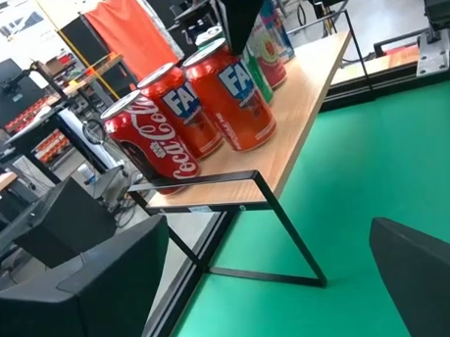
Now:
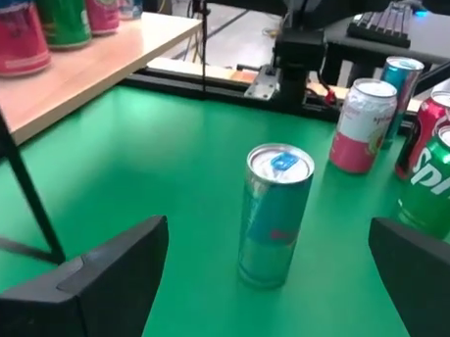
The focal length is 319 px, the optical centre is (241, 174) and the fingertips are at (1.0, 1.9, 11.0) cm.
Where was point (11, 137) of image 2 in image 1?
[274, 196]
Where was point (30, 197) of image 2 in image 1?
[294, 237]
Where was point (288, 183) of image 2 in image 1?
out of view
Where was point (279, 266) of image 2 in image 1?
out of view
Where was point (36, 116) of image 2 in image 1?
[280, 172]
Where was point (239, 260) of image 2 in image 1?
out of view
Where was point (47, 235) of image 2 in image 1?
[310, 263]
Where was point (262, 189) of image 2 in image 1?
out of view
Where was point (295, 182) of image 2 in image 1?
out of view
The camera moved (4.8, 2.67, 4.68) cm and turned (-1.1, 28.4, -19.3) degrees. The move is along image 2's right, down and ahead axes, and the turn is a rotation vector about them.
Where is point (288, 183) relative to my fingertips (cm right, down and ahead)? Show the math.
Match in image 1: out of view, so can't triangulate
Estimated depth: about 23.0 cm
Right of the camera = (x - centre x) * depth / focal length = (288 - 241) * 23.0 / 319 = 3.4 cm
Down from the camera = (y - centre y) * depth / focal length = (183 - 174) * 23.0 / 319 = 0.6 cm
Offset = (right, down, depth) - fingertips = (3.4, 0.6, 23.0) - (1.0, 1.9, 11.0) = (2.4, -1.3, 12.0) cm
Between the fingers? no
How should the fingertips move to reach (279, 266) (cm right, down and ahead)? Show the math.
Match in image 1: out of view, so can't triangulate
Estimated depth: about 28.9 cm
Right of the camera = (x - centre x) * depth / focal length = (279 - 241) * 28.9 / 319 = 3.4 cm
Down from the camera = (y - centre y) * depth / focal length = (266 - 174) * 28.9 / 319 = 8.3 cm
Offset = (right, down, depth) - fingertips = (3.4, 8.3, 28.9) - (1.0, 1.9, 11.0) = (2.4, 6.4, 17.9) cm
Between the fingers? no
